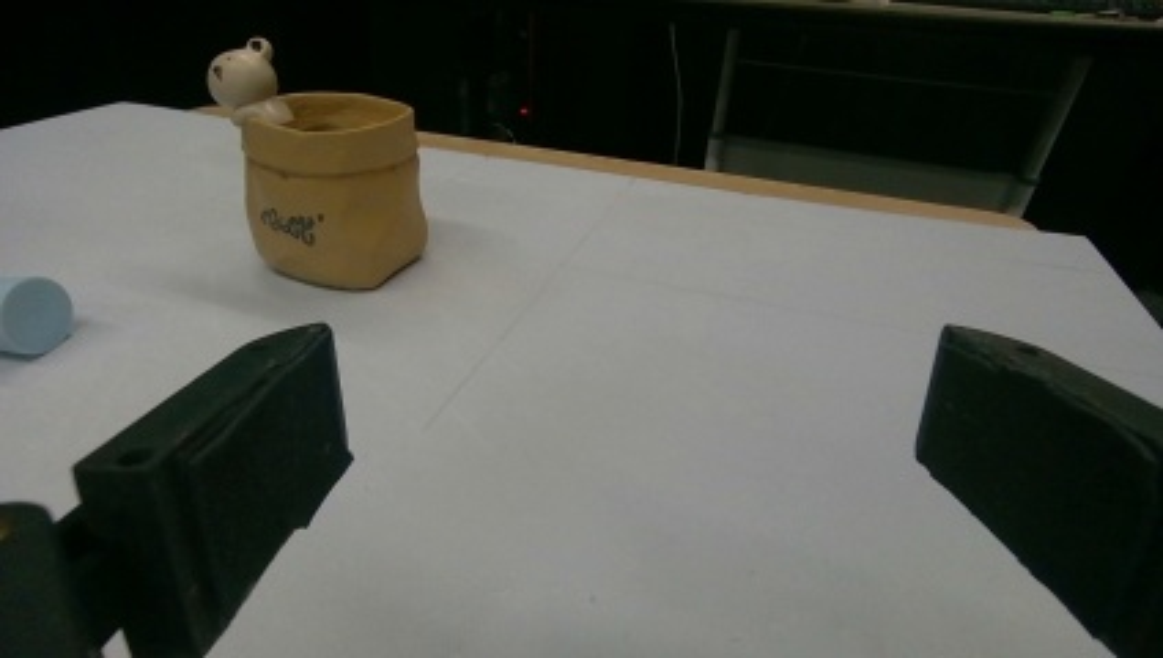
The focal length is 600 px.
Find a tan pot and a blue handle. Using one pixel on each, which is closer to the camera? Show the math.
Tan pot: pixel (333, 193), depth ~ 26.0 cm
Blue handle: pixel (31, 316), depth ~ 23.1 cm
Comparison: 23.1 < 26.0
Closer to the camera: blue handle
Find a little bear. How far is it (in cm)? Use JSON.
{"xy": [245, 69], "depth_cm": 25.0}
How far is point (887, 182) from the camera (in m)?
1.578
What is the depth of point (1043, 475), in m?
0.072
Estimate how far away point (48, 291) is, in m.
0.235
